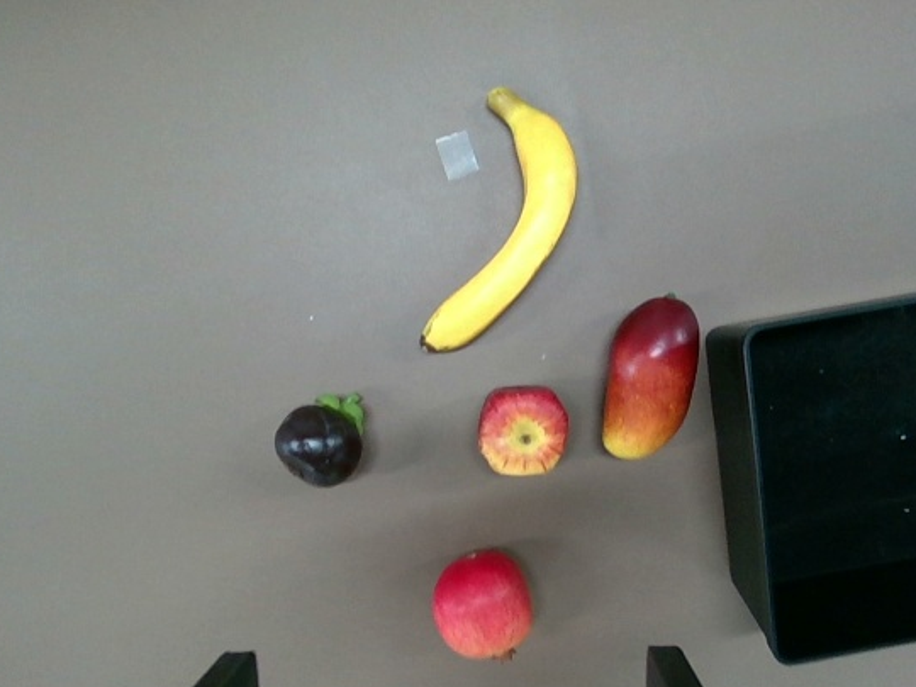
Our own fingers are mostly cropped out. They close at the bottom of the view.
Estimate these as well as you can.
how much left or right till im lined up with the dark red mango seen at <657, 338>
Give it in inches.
right: 4.7 inches
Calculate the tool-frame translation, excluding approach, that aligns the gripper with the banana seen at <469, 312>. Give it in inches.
left: 0.4 inches; up: 4.2 inches
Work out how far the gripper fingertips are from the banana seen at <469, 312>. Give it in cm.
32.7 centimetres
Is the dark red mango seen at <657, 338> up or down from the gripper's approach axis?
up
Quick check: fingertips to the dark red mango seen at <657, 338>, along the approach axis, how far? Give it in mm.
297 millimetres
